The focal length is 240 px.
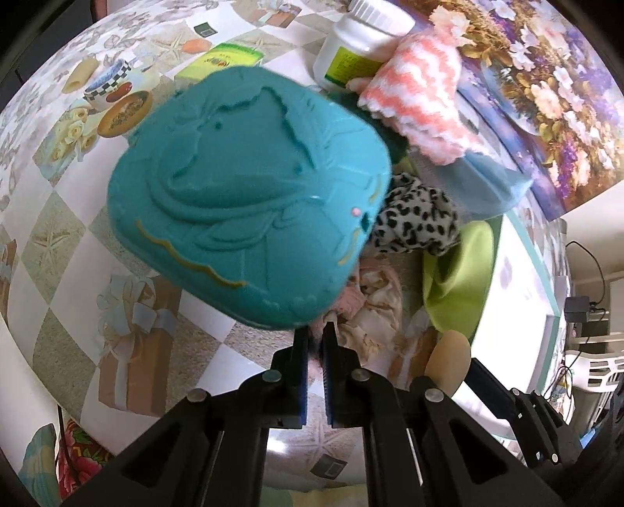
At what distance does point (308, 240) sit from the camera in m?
0.061

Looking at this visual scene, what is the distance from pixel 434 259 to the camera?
0.536ft

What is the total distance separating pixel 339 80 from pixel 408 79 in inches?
3.41

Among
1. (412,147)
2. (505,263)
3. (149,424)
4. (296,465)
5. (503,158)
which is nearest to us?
(149,424)

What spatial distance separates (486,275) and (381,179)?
13.2 cm

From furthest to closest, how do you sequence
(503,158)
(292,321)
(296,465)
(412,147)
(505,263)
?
(503,158), (505,263), (412,147), (296,465), (292,321)

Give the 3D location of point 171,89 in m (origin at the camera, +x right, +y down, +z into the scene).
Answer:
(-0.116, -0.148, 0.131)

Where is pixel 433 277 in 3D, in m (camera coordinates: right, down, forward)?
(0.091, 0.007, 0.162)

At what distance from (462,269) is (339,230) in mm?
130

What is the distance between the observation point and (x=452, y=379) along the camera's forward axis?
12.0 cm

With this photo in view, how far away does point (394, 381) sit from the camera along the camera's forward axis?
16.1 centimetres

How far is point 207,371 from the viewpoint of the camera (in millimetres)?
123

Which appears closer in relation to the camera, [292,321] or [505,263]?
[292,321]

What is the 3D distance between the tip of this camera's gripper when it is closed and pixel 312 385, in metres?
0.043

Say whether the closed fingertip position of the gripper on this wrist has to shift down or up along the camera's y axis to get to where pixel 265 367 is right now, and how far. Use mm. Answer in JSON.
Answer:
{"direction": "down", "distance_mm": 26}

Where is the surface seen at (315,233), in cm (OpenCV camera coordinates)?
(0.1, -0.9, 6.1)

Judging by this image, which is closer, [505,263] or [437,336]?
[437,336]

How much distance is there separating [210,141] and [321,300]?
0.052m

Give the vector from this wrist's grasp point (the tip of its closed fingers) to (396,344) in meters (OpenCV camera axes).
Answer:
(0.064, 0.023, 0.035)

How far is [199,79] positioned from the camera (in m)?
0.120

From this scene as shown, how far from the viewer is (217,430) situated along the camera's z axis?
6.1 centimetres

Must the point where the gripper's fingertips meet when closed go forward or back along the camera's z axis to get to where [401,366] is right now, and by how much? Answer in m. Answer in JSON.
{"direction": "forward", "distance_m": 0.034}

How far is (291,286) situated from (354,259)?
2.1 cm

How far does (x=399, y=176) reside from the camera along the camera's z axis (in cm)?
12.4

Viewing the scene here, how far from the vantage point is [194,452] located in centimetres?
4.4

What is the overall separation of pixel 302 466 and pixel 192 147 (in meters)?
0.194

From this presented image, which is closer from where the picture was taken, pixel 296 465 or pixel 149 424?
pixel 149 424
